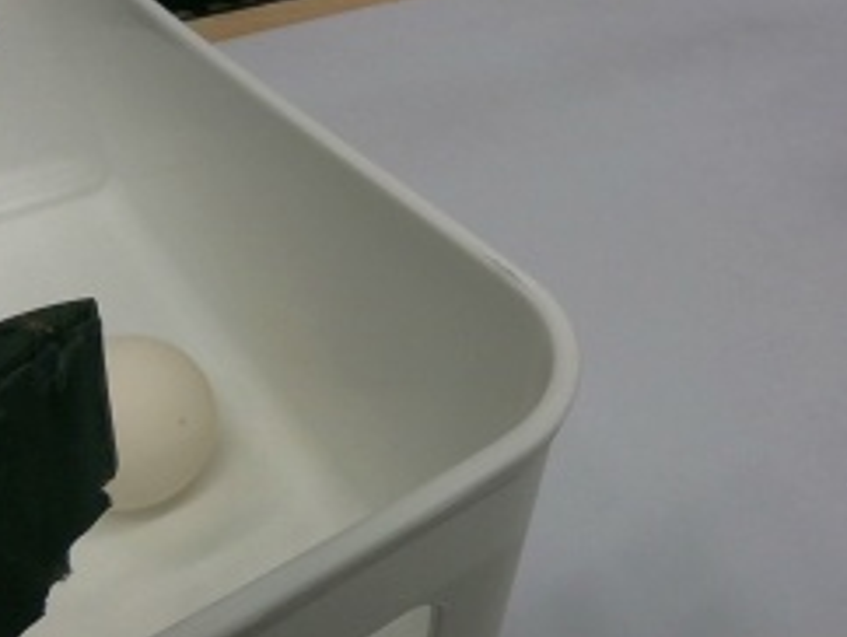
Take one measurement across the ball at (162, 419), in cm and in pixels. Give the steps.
True size ≈ 3.8 cm
Edge pixels: (161, 343), (165, 500)
Size in pixels = √((165 − 161)² + (500 − 343)²) = 157 px
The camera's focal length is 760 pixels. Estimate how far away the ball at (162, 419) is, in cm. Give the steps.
Depth = focal length × true size ÷ size in pixels = 760 × 3.8 ÷ 157 = 18.4 cm
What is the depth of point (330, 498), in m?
0.187
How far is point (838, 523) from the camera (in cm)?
18.5
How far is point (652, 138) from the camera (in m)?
0.336
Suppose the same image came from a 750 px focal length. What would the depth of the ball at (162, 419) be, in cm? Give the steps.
Depth = focal length × true size ÷ size in pixels = 750 × 3.8 ÷ 157 = 18.2 cm
